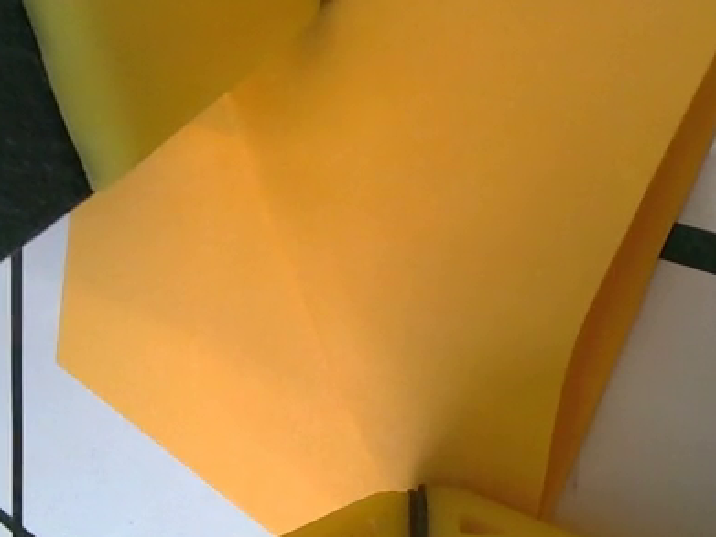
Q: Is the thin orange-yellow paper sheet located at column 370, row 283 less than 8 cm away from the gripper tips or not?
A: yes
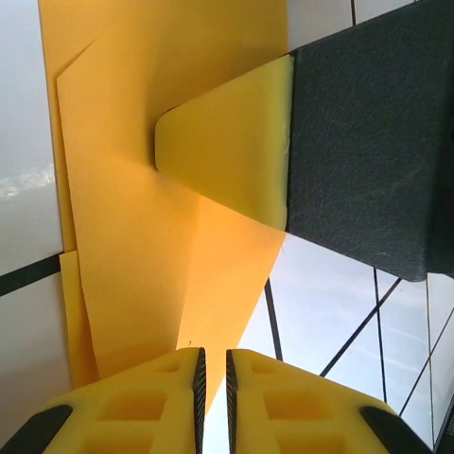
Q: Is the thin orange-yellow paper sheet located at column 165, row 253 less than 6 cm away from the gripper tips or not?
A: yes
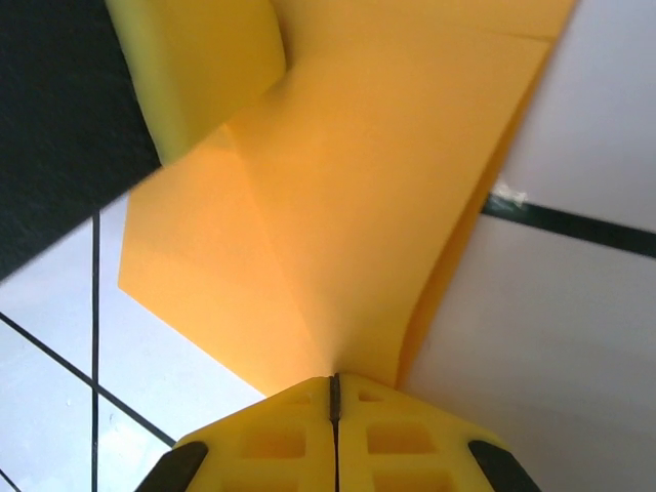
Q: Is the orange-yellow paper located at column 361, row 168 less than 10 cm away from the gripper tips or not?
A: yes
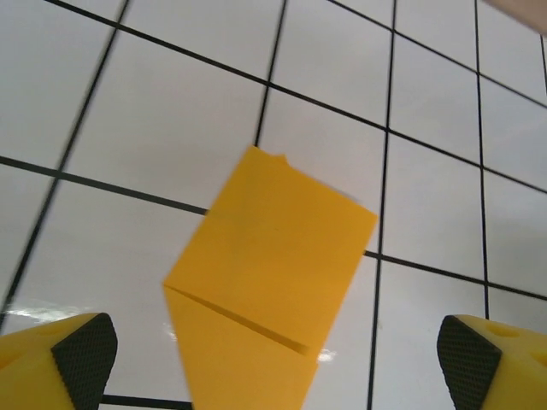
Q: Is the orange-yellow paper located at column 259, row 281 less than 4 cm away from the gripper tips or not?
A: no
